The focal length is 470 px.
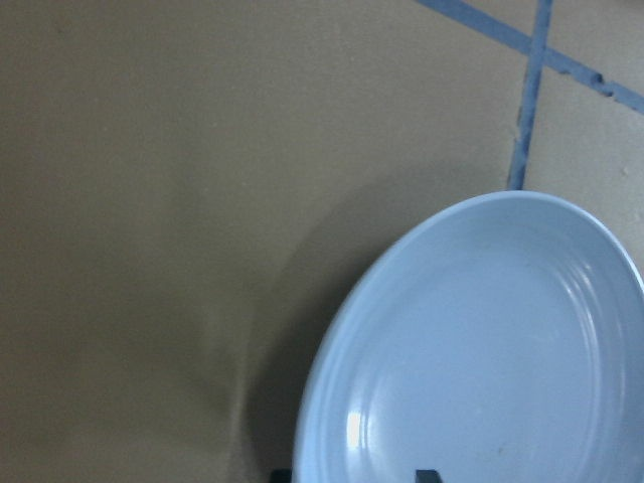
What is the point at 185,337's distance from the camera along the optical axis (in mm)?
164

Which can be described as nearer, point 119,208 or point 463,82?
point 119,208

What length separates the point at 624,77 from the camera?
0.846 ft

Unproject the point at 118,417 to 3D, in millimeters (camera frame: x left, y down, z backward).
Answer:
(68, 57, -155)

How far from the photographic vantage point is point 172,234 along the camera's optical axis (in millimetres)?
161

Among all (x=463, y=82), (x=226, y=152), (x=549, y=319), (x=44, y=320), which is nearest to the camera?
(x=44, y=320)

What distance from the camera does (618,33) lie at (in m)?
0.255

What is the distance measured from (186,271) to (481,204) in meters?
0.114

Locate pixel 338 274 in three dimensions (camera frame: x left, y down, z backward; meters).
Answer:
(-0.006, 0.012, -0.188)

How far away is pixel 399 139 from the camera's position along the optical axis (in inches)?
7.83

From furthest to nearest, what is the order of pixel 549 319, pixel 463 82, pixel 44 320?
pixel 549 319 > pixel 463 82 > pixel 44 320

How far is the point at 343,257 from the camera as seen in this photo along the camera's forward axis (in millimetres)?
189

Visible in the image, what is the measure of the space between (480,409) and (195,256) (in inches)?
5.78

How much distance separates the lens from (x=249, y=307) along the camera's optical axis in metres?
0.173

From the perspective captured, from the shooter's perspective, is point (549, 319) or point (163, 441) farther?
point (549, 319)

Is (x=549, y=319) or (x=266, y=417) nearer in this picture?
(x=266, y=417)

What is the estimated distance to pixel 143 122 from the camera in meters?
0.157

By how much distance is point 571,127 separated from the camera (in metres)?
0.241

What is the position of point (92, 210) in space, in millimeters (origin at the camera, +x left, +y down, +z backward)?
(74, -11, -151)

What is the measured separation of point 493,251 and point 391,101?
0.082m

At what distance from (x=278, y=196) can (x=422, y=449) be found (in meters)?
0.125

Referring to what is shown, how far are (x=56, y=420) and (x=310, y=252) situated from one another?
0.333ft

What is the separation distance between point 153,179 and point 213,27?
0.058 metres
